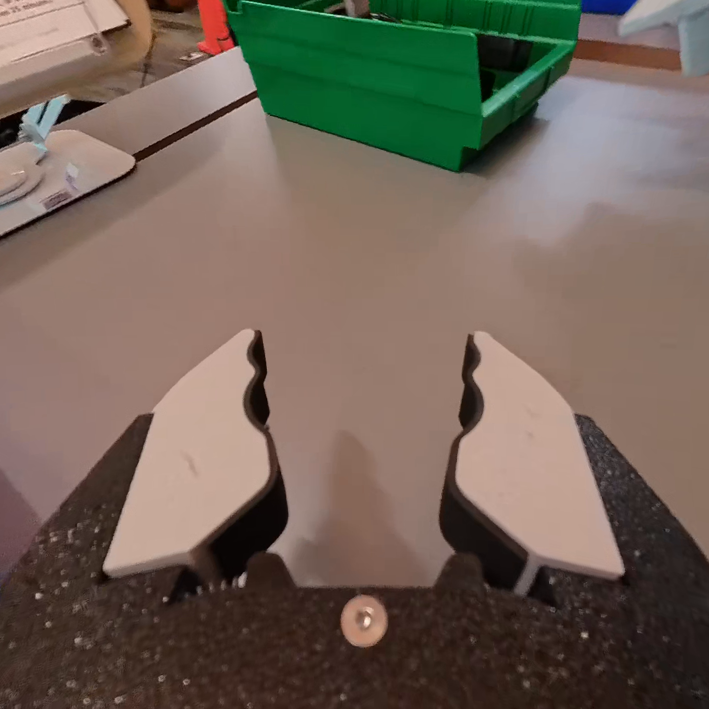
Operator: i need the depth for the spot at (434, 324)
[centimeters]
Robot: about 24.1 centimeters
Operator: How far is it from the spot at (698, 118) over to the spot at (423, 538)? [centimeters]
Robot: about 50.1 centimeters
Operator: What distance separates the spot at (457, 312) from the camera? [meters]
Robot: about 0.246 meters
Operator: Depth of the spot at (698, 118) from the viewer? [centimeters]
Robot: about 37.6 centimeters
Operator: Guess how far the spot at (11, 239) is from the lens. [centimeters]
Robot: about 33.9 centimeters
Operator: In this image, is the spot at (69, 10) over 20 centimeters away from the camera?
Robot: yes
